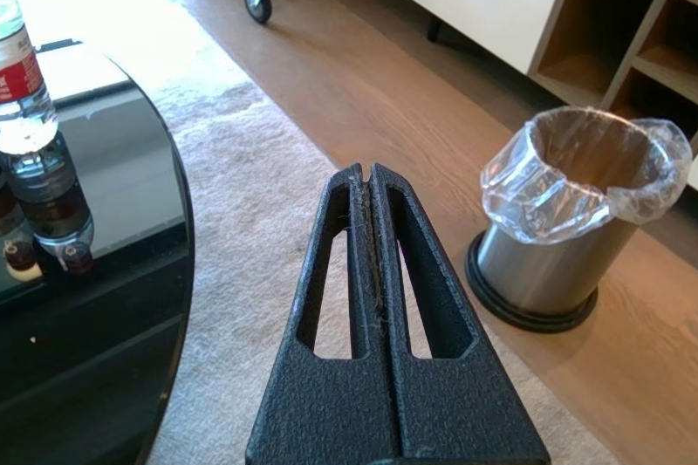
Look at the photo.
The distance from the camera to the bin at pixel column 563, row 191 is 731 mm.
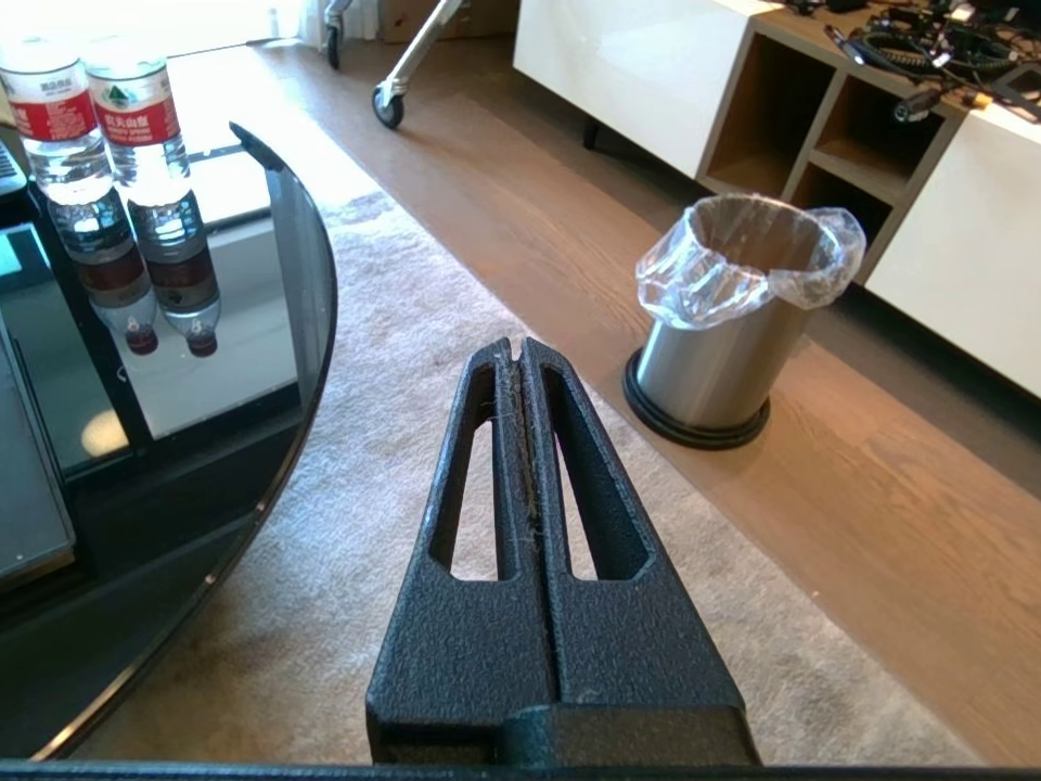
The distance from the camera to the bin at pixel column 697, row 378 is 999 mm.
